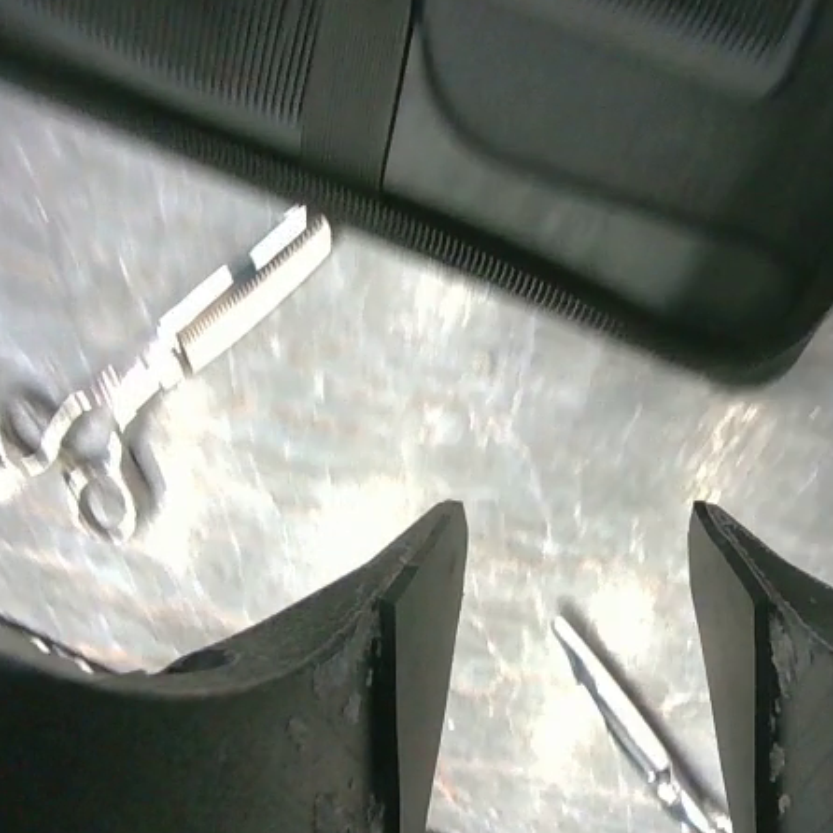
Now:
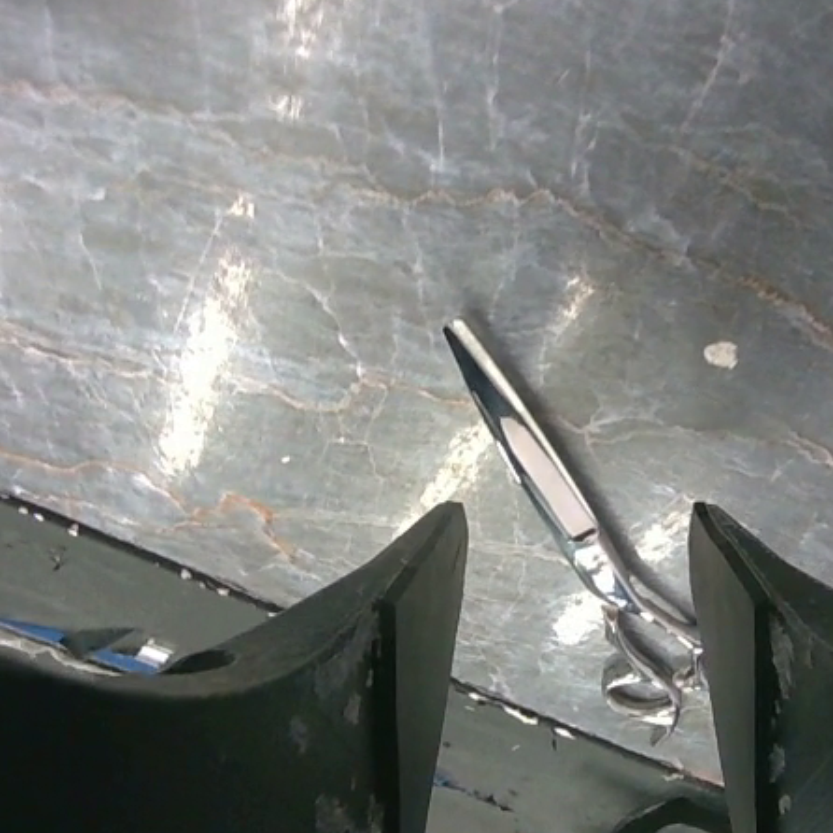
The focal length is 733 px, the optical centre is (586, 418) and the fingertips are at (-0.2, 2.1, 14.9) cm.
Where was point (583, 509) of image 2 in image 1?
[661, 751]
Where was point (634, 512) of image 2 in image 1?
[706, 765]
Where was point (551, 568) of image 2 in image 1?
[650, 812]
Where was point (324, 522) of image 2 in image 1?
[478, 770]
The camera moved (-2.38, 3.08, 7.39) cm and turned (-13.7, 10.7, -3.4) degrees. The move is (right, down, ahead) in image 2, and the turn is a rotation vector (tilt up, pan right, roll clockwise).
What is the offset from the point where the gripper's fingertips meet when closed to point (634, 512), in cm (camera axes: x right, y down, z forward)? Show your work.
Match in image 1: (706, 765)
Lens distortion: small
With the camera's turn undone = (706, 765) rotated by (13.7, -10.7, 3.4) degrees = (550, 568)
Disparity in x = 550 - 634 = -84 px
Pixels from centre = 550 - 586 = -36 px
Depth = (focal length * move right - pixels from centre * move ahead) / disparity = (733 * (-2.38) - (-36) * 7.39) / (-84) = (-1744.54 - (-266.04)) / (-84) = -1478.5 / (-84) = 17.6 cm
Right of the camera = (x - centre x) * depth / focal length = (634 - 586) * 17.6 / 733 = 1.2 cm
Down from the camera = (y - centre y) * depth / focal length = (512 - 418) * 17.6 / 733 = 2.3 cm
From the fingertips = (right, down, depth) - fingertips = (1.2, 2.3, 17.6) - (-0.2, 2.1, 14.9) = (1.4, 0.2, 2.7) cm
Would closing now pinch that exact spot? no
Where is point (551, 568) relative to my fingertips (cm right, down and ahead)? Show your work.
Match in image 1: (650, 812)
Lens distortion: small
With the camera's turn undone = (650, 812) rotated by (13.7, -10.7, 3.4) degrees = (496, 608)
Disparity in x = 496 - 551 = -55 px
Pixels from centre = 496 - 586 = -90 px
Depth = (focal length * move right - pixels from centre * move ahead) / disparity = (733 * (-2.38) - (-90) * 7.39) / (-55) = (-1744.54 - (-665.1)) / (-55) = -1079.44 / (-55) = 19.6 cm
Right of the camera = (x - centre x) * depth / focal length = (551 - 586) * 19.6 / 733 = -0.9 cm
Down from the camera = (y - centre y) * depth / focal length = (568 - 418) * 19.6 / 733 = 4.0 cm
From the fingertips = (right, down, depth) - fingertips = (-0.9, 4.0, 19.6) - (-0.2, 2.1, 14.9) = (-0.7, 1.9, 4.7) cm
Would closing now pinch that exact spot? no
